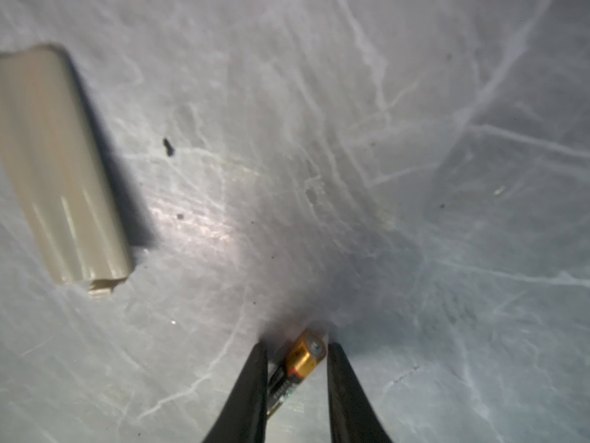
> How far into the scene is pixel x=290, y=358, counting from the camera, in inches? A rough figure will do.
4
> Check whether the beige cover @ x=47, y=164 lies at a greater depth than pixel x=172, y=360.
Nope
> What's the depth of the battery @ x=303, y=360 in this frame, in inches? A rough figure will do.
4
